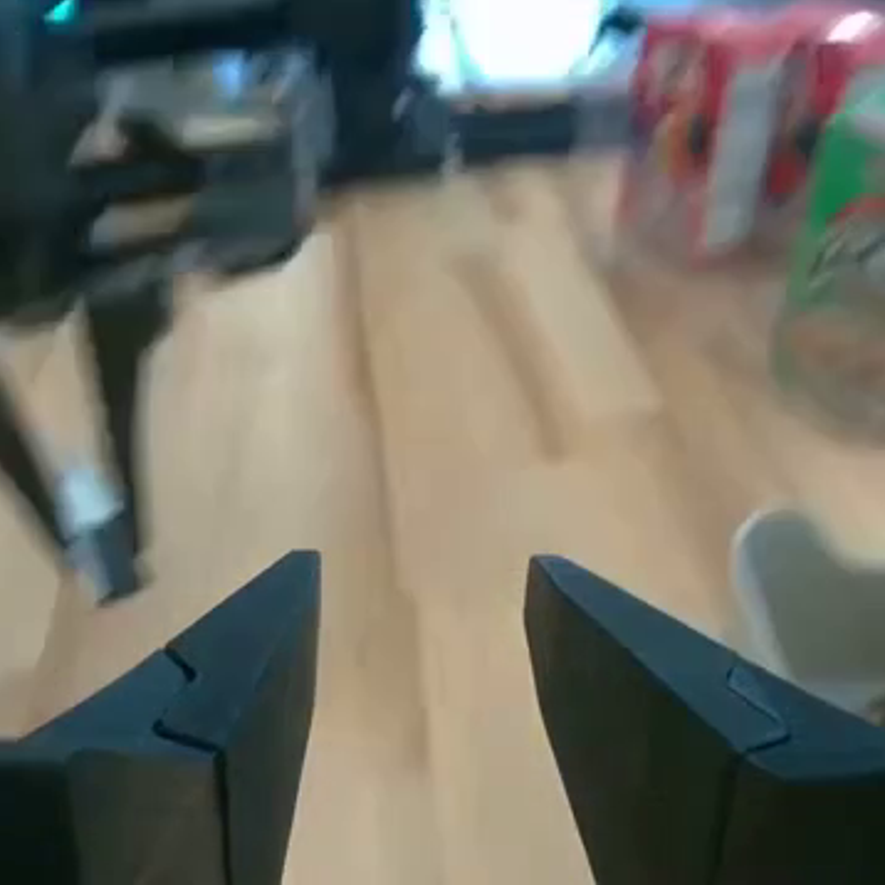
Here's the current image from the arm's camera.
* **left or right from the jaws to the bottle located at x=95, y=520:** left
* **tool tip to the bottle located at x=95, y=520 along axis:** 5.4in
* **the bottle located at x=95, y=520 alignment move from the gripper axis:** 3.8in left, then 2.2in down
